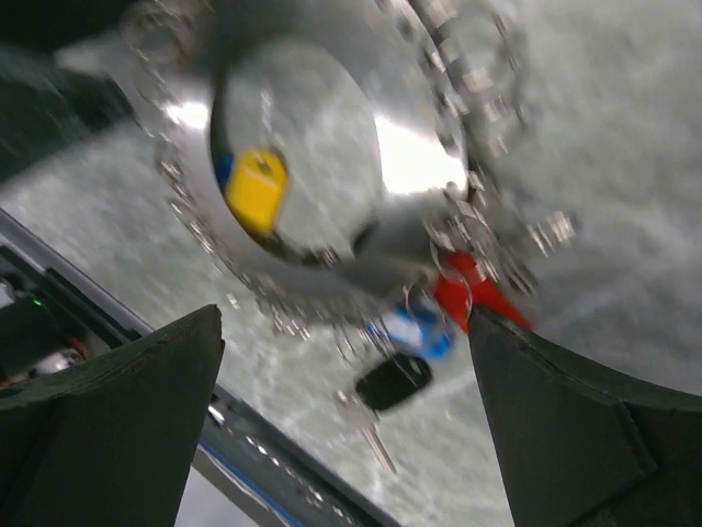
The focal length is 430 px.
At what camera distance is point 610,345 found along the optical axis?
0.133 metres

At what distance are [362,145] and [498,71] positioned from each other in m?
0.051

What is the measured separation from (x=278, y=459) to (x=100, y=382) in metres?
0.250

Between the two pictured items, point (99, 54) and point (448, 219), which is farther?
point (99, 54)

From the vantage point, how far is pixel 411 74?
13.0 cm

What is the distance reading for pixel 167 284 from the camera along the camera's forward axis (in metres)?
0.280

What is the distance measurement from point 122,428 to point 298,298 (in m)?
0.117

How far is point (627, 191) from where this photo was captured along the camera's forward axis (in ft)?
0.368

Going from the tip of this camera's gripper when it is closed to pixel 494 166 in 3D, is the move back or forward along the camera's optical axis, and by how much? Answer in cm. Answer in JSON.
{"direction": "back", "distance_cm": 2.1}

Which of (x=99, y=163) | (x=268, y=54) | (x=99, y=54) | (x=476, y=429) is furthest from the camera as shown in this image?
(x=99, y=163)

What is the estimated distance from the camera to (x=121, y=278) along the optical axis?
31.7cm

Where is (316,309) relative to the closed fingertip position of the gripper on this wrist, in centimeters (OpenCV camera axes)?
(-1.4, 0.3, 4.9)

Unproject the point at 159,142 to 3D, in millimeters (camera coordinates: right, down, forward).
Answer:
(-100, -60, 215)

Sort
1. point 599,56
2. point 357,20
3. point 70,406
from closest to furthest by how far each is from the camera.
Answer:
point 70,406 → point 599,56 → point 357,20

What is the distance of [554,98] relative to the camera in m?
0.112

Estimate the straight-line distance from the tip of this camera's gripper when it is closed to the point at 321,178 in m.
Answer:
0.055

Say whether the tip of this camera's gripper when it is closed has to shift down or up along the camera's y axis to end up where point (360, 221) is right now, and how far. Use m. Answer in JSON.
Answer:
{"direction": "up", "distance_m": 0.034}

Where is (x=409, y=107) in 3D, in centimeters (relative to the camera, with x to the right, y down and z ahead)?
(1.6, -4.8, 13.5)

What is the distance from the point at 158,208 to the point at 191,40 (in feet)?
0.342

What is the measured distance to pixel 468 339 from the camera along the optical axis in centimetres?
16.0

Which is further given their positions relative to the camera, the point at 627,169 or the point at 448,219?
the point at 448,219

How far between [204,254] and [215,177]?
2.28 inches

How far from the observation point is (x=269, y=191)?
0.182 m

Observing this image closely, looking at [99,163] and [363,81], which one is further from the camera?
[99,163]

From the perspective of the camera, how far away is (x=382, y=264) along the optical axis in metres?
0.165

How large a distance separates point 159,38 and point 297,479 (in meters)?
0.275

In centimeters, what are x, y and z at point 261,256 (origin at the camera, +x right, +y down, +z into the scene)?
(-4.5, -0.2, 19.9)
